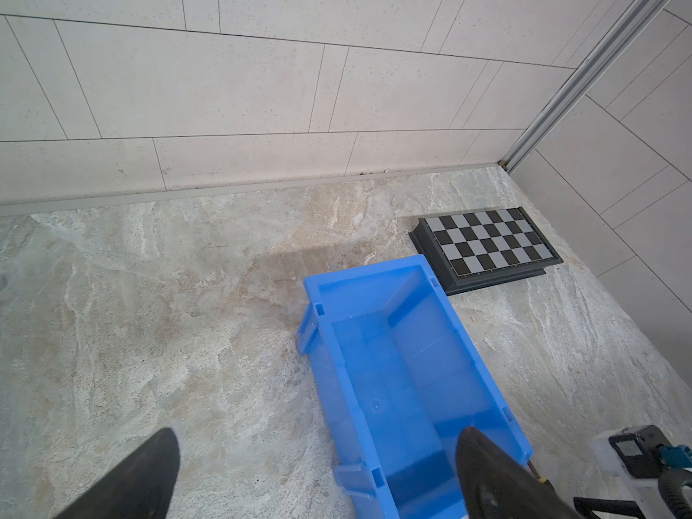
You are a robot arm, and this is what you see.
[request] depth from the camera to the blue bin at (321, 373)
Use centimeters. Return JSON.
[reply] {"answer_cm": 32.4}
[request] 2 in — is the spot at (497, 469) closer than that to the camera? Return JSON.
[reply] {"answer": false}
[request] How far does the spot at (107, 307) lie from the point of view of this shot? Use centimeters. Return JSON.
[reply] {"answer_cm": 32.3}
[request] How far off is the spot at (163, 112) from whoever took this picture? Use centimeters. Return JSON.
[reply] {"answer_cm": 36.6}
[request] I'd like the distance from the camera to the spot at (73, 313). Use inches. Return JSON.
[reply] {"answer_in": 12.2}
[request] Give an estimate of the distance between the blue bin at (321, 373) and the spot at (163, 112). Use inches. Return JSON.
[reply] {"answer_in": 14.6}
